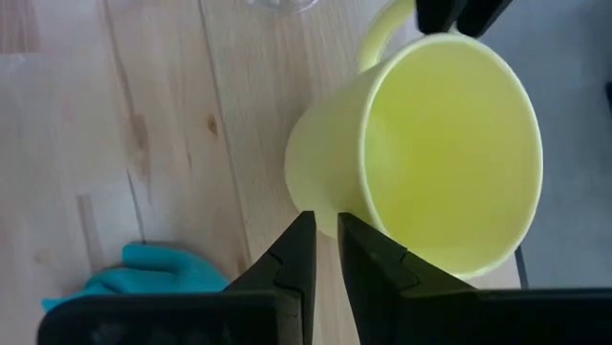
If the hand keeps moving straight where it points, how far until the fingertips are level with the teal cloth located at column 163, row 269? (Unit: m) 0.118 m
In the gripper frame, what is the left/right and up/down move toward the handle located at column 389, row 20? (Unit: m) 0.024 m to the right; 0.069 m up
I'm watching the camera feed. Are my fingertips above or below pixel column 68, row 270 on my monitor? above
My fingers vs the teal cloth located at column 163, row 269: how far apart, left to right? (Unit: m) 0.129 m to the left
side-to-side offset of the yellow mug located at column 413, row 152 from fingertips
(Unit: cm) 4.6 cm to the right
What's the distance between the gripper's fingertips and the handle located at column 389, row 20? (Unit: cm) 8.5 cm
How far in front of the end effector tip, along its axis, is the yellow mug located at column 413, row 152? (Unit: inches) 2.3 in
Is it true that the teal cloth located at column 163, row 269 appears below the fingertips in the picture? yes
